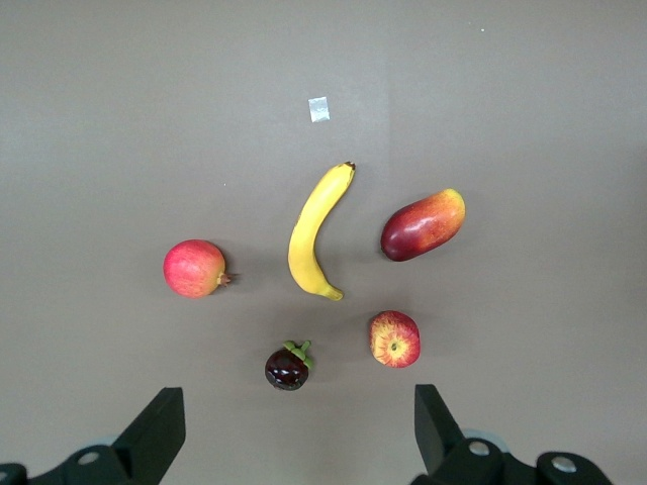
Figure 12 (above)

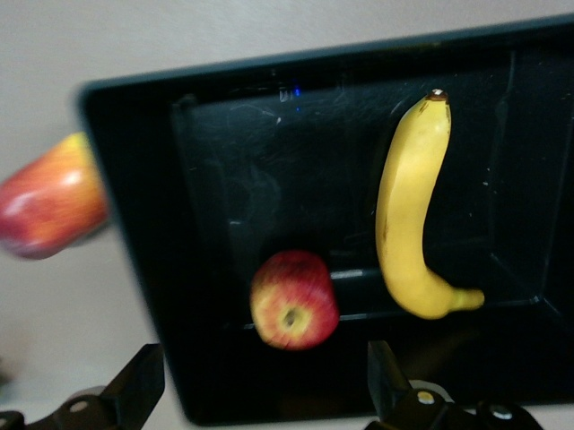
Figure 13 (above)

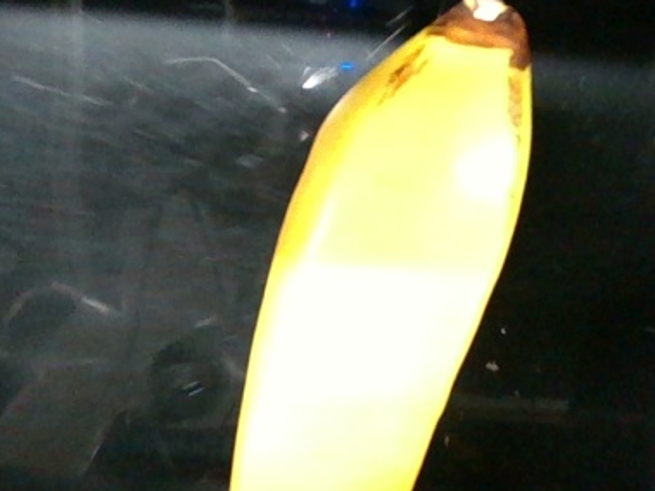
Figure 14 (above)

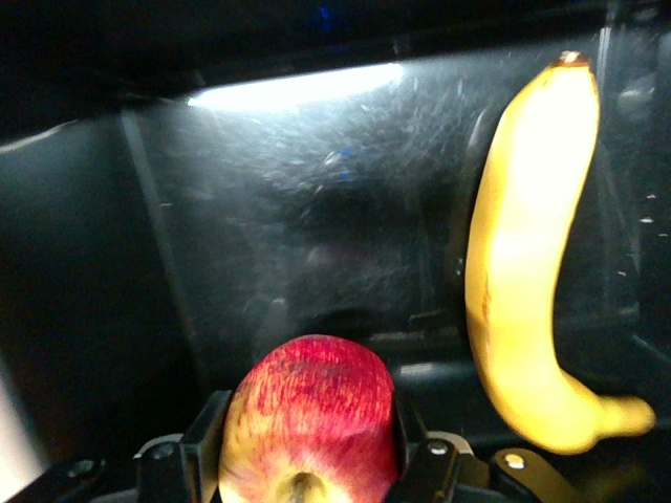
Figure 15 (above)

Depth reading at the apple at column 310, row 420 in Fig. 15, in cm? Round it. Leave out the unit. 13
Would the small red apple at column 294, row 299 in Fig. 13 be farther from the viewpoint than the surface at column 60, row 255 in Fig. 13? No
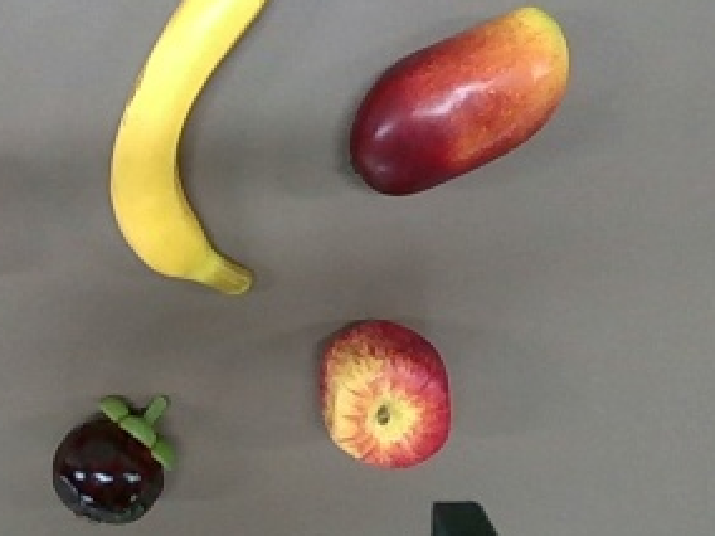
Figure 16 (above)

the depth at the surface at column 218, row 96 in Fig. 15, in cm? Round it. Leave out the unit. 19
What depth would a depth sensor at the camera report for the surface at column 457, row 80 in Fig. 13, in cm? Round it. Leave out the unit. 25
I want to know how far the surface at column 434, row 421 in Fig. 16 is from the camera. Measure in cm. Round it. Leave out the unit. 52
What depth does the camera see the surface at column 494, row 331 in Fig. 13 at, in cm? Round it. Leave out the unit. 29
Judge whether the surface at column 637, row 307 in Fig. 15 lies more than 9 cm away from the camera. Yes
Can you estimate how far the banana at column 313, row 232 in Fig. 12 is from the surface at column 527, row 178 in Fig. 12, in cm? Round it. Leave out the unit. 30
